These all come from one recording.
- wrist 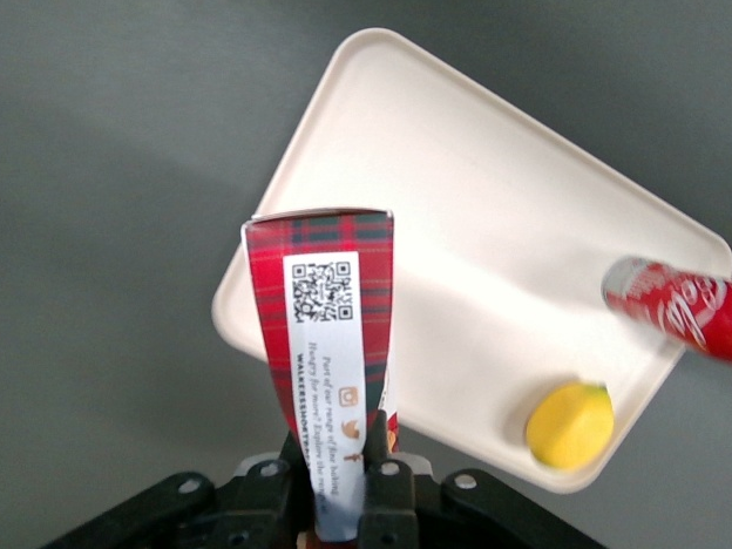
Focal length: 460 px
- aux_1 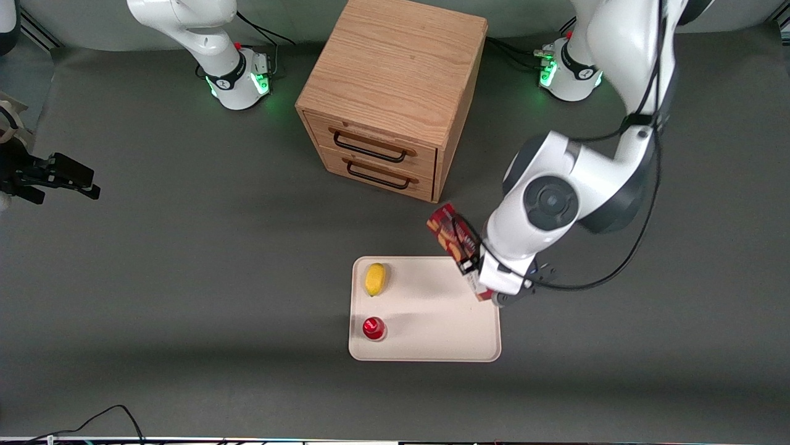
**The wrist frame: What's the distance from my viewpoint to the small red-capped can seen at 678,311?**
303 millimetres

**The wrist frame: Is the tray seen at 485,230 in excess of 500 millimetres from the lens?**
no

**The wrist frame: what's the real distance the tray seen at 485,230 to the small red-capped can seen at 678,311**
146 millimetres

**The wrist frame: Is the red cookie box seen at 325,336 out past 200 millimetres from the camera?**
no

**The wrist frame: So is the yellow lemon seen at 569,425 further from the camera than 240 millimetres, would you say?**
yes

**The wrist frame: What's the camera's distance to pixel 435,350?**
388 millimetres

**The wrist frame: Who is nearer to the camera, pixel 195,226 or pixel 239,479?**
pixel 239,479

